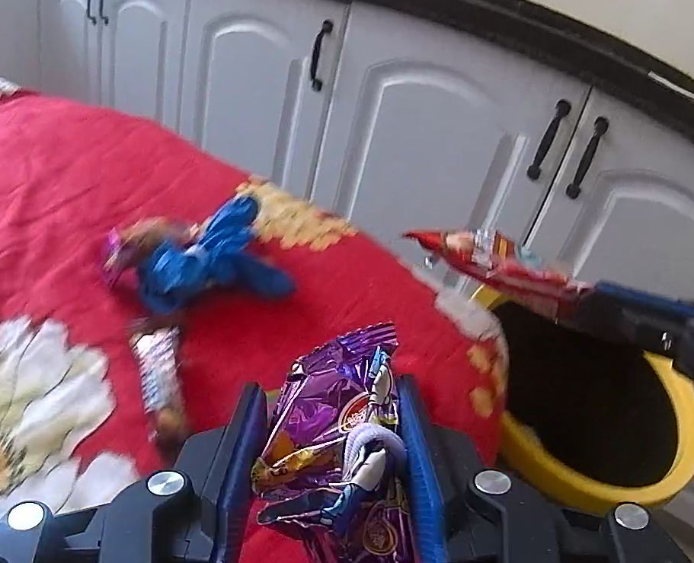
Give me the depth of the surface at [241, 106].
About 88.9 cm.
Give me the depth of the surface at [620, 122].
About 53.0 cm.
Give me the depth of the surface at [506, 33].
About 54.8 cm.
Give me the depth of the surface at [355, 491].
About 8.9 cm.
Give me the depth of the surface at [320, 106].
About 78.9 cm.
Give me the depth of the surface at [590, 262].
About 64.4 cm.
